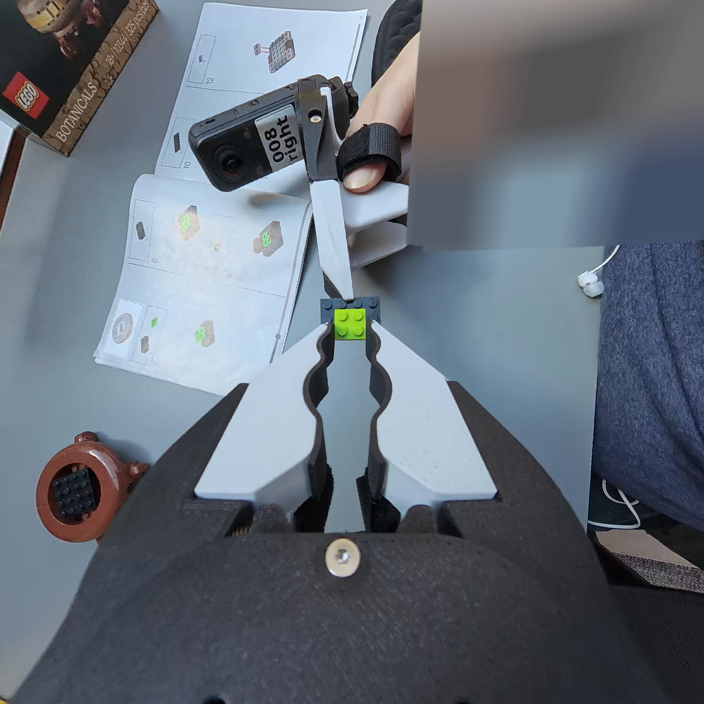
From the camera, the surface at (665,538) is more distant than the surface at (129,173) by 19.5 cm.
Looking through the camera, the surface at (90,242) is about 29.5 cm away.
The estimated depth of the surface at (0,429) from the camera is 28.3 cm.
The estimated distance from the surface at (665,538) to the surface at (90,242) is 91.3 cm.
From the viewpoint of this photo, the surface at (501,377) is 23.5 cm away.
The surface at (373,521) is at a depth of 23.3 cm.
The surface at (656,381) lies at roughly 19.2 cm from the camera.
